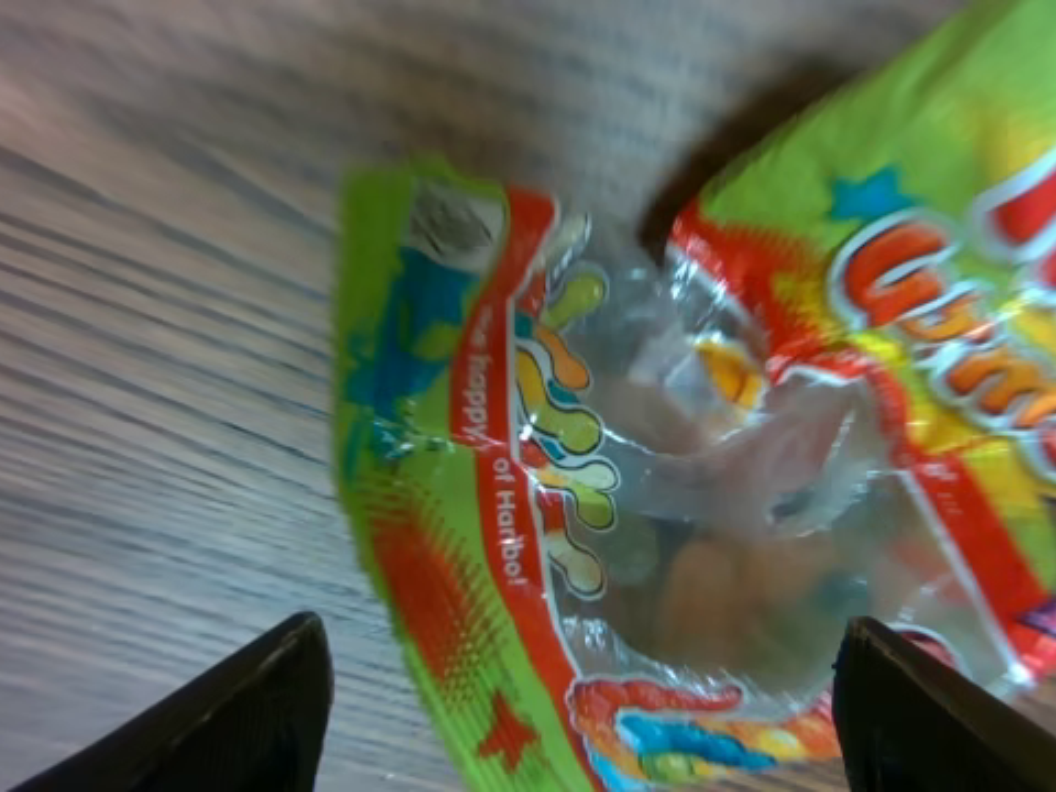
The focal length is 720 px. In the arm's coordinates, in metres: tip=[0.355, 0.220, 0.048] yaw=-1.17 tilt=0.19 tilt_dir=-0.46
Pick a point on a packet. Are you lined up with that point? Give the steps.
Packet: at (865, 416)
Where the gripper would land: (560, 574)
Gap right in the picture ≈ 0.053 m
Gap up in the picture ≈ 0.021 m
Picture right, in the arm's axes = (cos(yaw), sin(yaw)) = (cos(-1.17), sin(-1.17)) = (0.390, -0.921)
Picture up, in the arm's axes = (-sin(yaw), cos(yaw)) = (0.921, 0.390)
Move = gap right × picture right + gap up × picture up = 0.053 × (0.390, -0.921) + 0.021 × (0.921, 0.390) = (0.040, -0.041) m
Goal = tip + move = (0.355, 0.220) + (0.040, -0.041) = (0.395, 0.179) m
Length of the move = √(0.040² + (-0.041)²) = 0.057 m
Lined up (within 0.02 m)? 0.057 ≥ 0.02, so no
